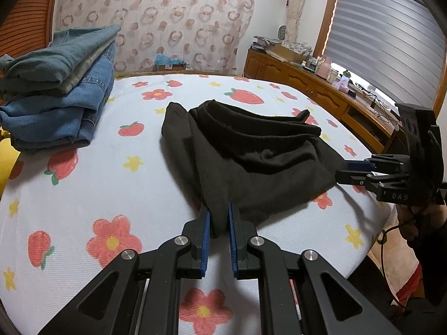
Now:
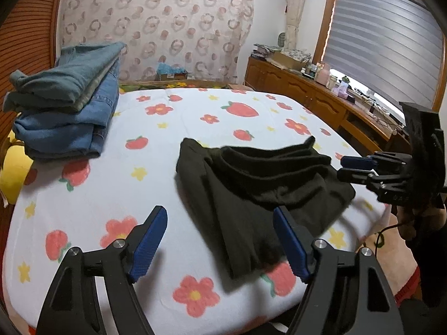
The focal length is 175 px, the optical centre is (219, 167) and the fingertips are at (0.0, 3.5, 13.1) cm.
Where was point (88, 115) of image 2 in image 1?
[77, 98]
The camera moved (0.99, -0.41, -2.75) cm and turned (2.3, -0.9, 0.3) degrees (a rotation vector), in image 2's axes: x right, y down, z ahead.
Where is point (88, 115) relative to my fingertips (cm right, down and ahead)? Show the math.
Same point in image 1: (77, 98)
Lens distortion: too large to triangulate
Depth ≈ 16.0 cm
Right of the camera ≈ -15.8 cm
Down from the camera ≈ -6.2 cm
From the fingertips = (right, down, depth) - fingertips = (-15.8, -6.2, 16.0) - (0.0, 3.5, 13.1) = (-15.8, -9.7, 2.9) cm
Between the fingers? no
